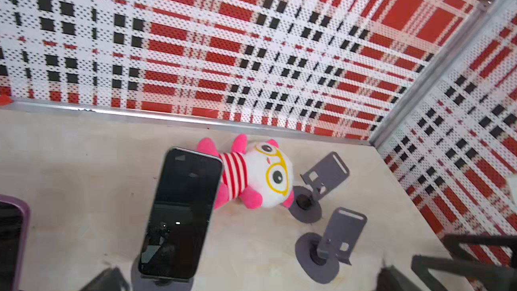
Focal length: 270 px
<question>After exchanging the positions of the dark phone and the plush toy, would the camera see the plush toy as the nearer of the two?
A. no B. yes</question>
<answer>B</answer>
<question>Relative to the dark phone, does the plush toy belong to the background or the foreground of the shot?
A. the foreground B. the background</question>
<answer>B</answer>
